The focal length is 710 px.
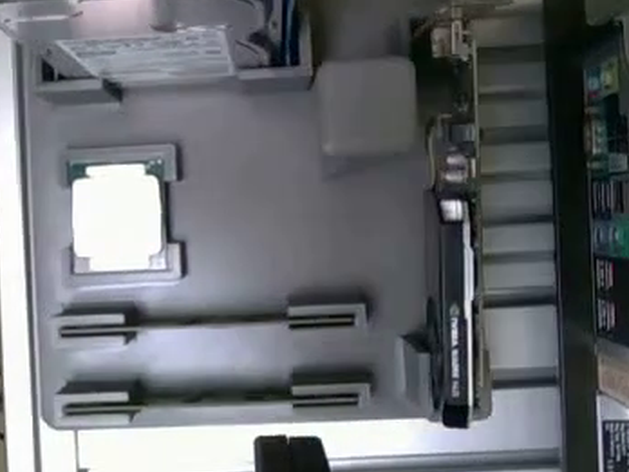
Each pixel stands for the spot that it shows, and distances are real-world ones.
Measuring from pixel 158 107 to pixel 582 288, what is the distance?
21.9 cm

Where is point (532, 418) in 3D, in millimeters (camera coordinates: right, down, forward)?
(105, 88, 365)

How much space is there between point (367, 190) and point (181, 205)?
90mm

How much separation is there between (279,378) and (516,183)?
0.150 m

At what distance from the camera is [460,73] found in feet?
0.894

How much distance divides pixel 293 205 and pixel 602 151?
140mm

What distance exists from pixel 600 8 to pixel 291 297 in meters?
0.183

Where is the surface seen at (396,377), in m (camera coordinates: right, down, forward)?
(0.038, 0.067, 0.349)

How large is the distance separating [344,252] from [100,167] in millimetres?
124

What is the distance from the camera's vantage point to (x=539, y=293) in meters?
0.364

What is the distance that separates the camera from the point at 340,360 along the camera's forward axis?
34.8 centimetres

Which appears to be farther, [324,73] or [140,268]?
[140,268]

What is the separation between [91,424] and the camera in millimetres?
326

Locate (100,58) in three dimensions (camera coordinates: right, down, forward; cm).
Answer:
(-8.5, -7.0, 27.2)

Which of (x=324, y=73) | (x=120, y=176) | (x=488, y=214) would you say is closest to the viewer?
(x=324, y=73)

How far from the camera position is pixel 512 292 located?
36.4 cm

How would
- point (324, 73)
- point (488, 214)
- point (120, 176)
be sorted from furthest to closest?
point (488, 214) > point (120, 176) > point (324, 73)

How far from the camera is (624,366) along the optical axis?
1.049ft

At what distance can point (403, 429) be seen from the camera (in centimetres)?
36.0

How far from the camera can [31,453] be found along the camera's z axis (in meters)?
0.351

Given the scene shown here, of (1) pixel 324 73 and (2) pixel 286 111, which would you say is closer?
(1) pixel 324 73

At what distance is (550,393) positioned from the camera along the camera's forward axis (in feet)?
1.196

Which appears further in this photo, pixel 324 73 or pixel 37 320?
pixel 37 320
